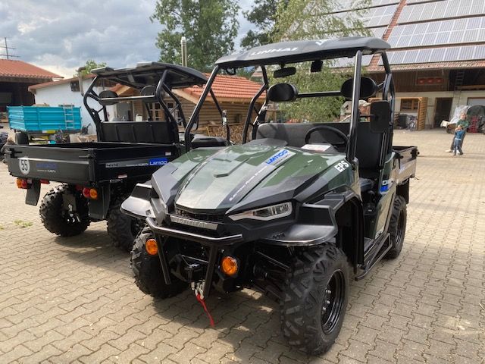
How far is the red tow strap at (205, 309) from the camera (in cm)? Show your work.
Endpoints: (197, 293), (214, 326)
Real span ≈ 26.7 cm
Span in pixels = √((214 - 197)² + (326 - 293)²) = 37 px
Focal length ≈ 390 px
Depth = focal length × real span / span in pixels = 390 × 26.7 / 37 = 281.4 cm
